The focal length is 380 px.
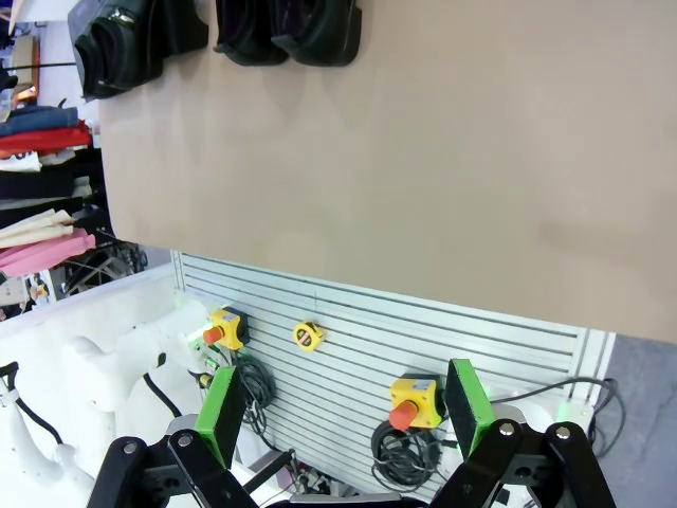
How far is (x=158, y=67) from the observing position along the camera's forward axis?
19.96 inches

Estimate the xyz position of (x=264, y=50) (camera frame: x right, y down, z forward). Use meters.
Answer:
(-0.090, -0.263, 0.421)

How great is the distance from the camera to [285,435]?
3.102 ft

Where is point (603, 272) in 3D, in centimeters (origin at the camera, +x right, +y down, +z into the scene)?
(26.5, 1.0, 31.8)

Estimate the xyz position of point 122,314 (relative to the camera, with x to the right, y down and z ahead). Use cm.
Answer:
(-113.5, 27.7, 179.5)

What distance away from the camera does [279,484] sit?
0.889 meters

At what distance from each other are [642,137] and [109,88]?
76.1 cm

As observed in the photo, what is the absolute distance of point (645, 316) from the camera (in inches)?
11.75

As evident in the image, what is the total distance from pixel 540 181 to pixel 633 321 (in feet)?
0.582

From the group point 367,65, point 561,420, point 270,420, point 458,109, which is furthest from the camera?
point 270,420

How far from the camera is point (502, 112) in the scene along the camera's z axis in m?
0.336

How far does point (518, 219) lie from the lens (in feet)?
1.176

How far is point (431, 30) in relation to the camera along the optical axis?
0.348 metres

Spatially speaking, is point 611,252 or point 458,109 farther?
point 458,109

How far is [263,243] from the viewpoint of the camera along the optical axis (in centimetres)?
58.3

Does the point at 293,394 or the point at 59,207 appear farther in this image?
the point at 59,207

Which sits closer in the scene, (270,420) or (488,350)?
(488,350)

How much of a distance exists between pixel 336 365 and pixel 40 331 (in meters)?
1.588

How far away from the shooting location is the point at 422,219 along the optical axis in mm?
422

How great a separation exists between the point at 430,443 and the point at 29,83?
6.619 meters

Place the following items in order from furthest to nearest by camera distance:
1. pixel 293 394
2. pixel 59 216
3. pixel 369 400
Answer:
pixel 59 216 > pixel 293 394 > pixel 369 400

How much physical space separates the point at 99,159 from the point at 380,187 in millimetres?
1758

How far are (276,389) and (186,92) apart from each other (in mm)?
699
